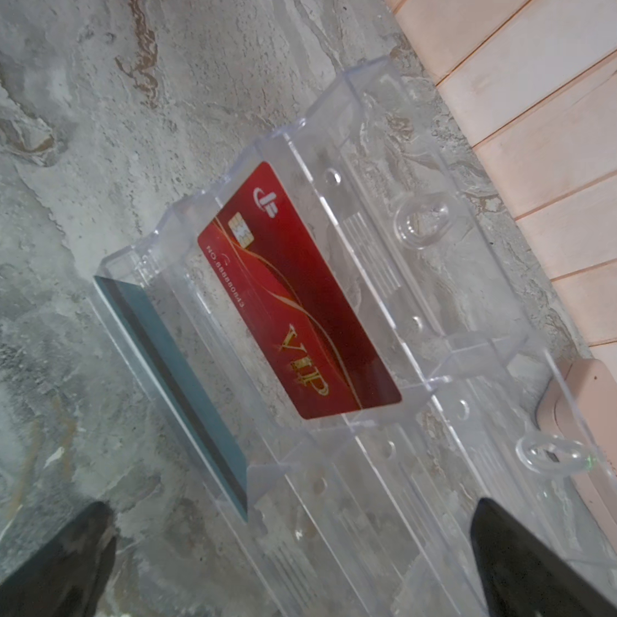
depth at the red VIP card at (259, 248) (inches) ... 5.2
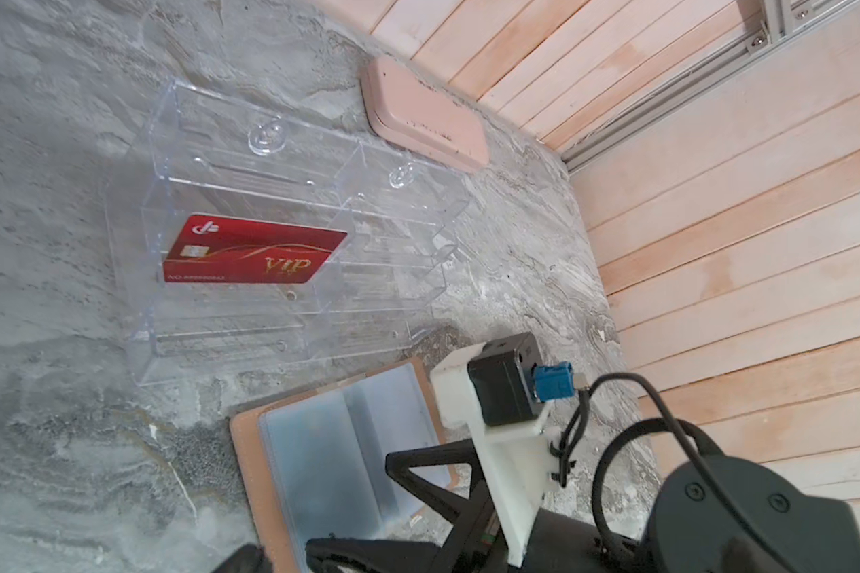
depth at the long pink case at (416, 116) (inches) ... 17.7
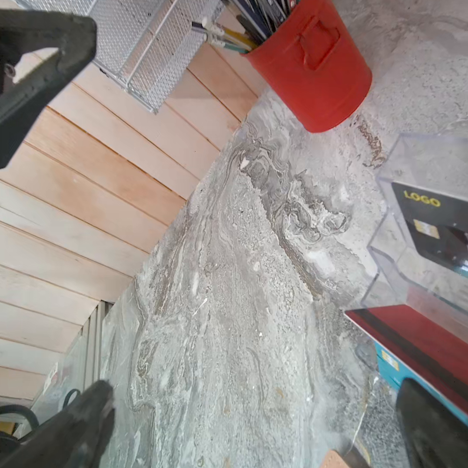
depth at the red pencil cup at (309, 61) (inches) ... 11.0
